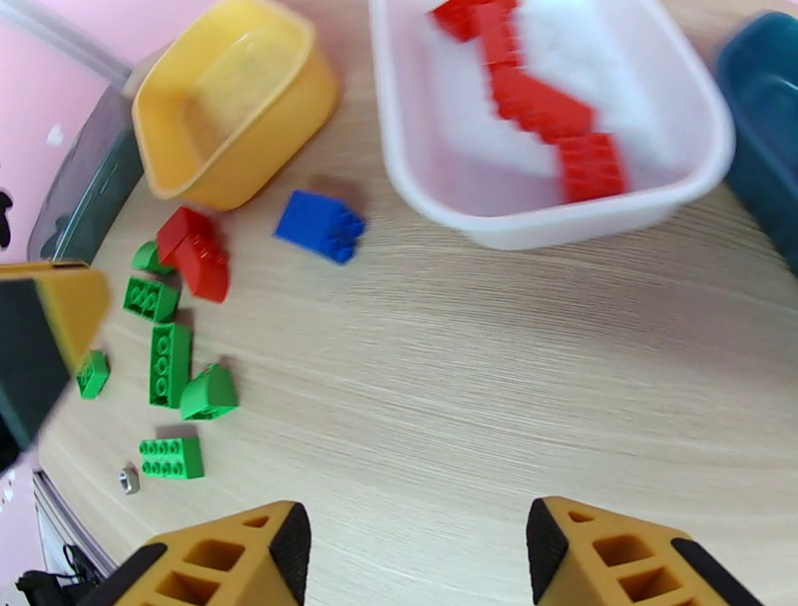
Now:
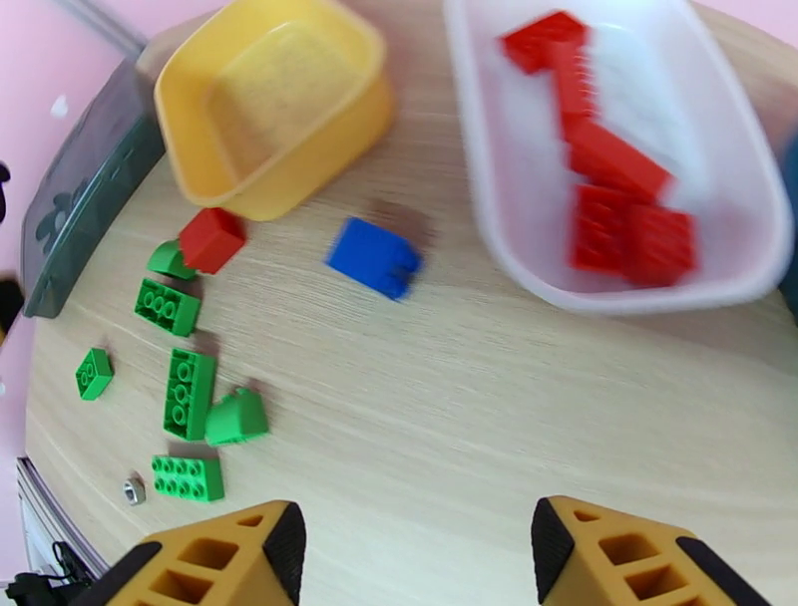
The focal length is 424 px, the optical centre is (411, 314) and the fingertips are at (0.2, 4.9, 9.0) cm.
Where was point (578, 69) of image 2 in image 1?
[505, 26]
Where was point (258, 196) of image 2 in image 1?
[221, 184]
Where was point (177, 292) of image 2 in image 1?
[156, 284]
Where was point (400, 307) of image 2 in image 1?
[346, 270]
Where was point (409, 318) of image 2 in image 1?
[354, 279]
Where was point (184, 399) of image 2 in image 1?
[164, 371]
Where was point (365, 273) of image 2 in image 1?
[308, 239]
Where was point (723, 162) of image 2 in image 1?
[660, 87]
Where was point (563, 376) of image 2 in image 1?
[508, 320]
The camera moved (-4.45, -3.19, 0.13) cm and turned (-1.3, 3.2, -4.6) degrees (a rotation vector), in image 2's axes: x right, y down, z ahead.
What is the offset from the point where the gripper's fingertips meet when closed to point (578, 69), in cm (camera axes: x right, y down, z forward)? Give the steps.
In image 1: (505, 26)
Lens distortion: too large to triangulate
Depth ≈ 21.0 cm
Right of the camera ≈ 10.3 cm
Down from the camera ≈ -15.2 cm
From the fingertips = (right, down, depth) - fingertips = (10.3, -15.2, 21.0) - (0.2, 4.9, 9.0) = (10.1, -20.1, 12.0) cm
Between the fingers? no
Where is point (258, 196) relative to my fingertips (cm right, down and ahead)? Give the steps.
In image 1: (221, 184)
Lens distortion: too large to triangulate
Depth ≈ 24.0 cm
Right of the camera ≈ -9.4 cm
Down from the camera ≈ -7.3 cm
From the fingertips = (right, down, depth) - fingertips = (-9.4, -7.3, 24.0) - (0.2, 4.9, 9.0) = (-9.6, -12.2, 15.0) cm
Between the fingers? no
